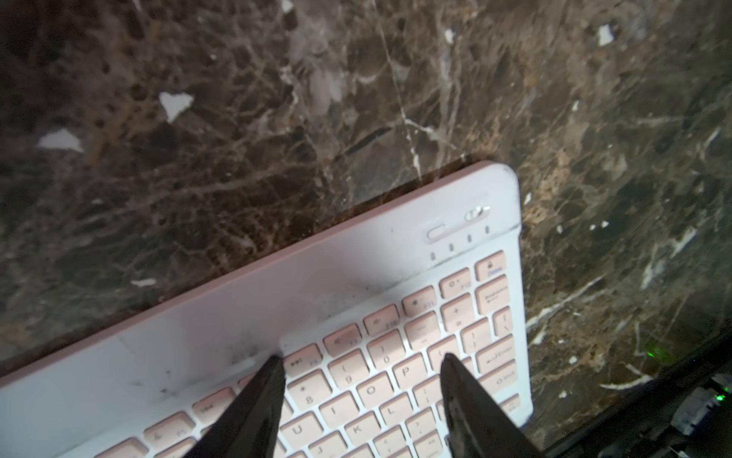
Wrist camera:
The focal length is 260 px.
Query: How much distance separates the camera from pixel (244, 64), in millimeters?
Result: 71mm
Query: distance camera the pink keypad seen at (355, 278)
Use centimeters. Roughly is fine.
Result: 9cm
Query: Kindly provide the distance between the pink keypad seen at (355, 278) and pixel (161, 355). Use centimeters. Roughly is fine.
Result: 7cm
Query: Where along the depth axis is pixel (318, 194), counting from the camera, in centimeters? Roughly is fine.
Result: 9cm
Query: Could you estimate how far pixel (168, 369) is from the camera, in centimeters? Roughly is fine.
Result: 9cm
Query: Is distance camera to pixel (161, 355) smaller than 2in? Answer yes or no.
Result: no
